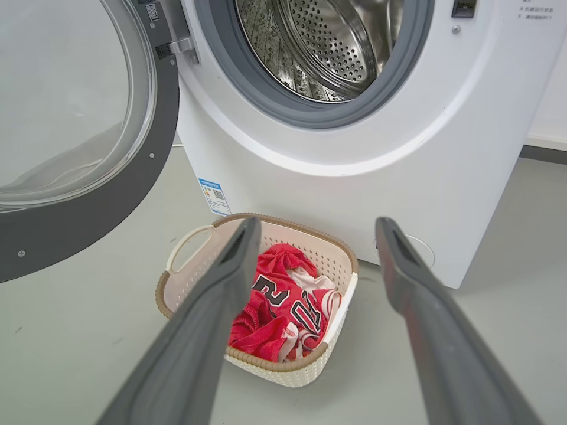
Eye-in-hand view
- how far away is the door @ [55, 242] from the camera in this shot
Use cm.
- 42.8cm or so.
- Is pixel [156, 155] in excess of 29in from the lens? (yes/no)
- no
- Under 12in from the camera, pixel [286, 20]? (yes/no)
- no
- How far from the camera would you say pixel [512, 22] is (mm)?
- About 252mm.
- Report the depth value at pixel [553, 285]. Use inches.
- I'd say 20.5in.
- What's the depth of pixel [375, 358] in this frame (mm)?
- 494mm or so.
